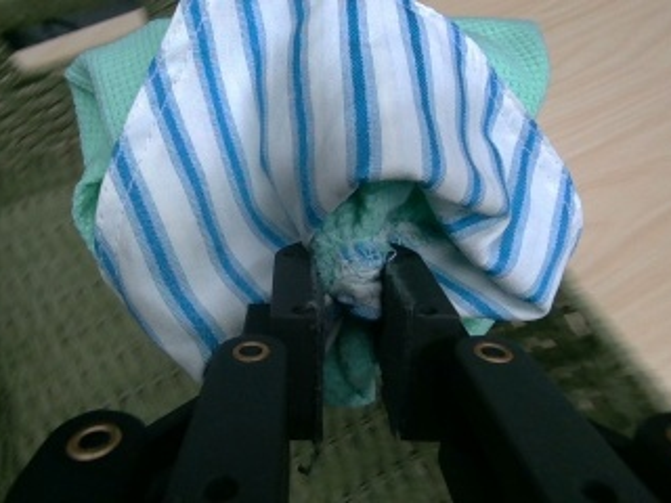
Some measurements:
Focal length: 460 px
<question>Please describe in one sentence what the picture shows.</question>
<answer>A black gripper pinches a bunched white cloth with blue stripes and mint-green fabric above a green woven surface, with a pale wood-look surface to the right.</answer>
<question>Which is at a greater distance from the camera, the spot at column 640, row 309 or the spot at column 141, row 124? Answer in a sentence.</question>
<answer>Depth comparison of the spot at column 640, row 309 and the spot at column 141, row 124: the farther is the spot at column 640, row 309.</answer>
<question>depth of the mint-green cloth seen at column 353, row 363
Answer in a sentence.</question>
<answer>The distance between the lens and the mint-green cloth seen at column 353, row 363 is 3.9 inches.</answer>
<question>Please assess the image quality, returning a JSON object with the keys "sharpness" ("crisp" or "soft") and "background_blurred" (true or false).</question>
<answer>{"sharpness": "soft", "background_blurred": true}</answer>
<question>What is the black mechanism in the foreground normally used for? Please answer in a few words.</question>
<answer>Grasping and holding objects</answer>
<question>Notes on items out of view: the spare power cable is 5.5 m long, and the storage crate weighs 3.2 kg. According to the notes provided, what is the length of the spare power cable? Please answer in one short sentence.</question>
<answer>The spare power cable is 5.5 m long.</answer>
<question>how far the spot at column 105, row 315 from the spot at column 51, row 344
Answer in a sentence.</question>
<answer>The spot at column 51, row 344 lies at a distance from the spot at column 105, row 315 of about 1.4 inches.</answer>
<question>Find the distance between the spot at column 416, row 353 and the camera. Answer in a sentence.</question>
<answer>Relative to the camera, the spot at column 416, row 353 sits at a depth of 3.1 inches.</answer>
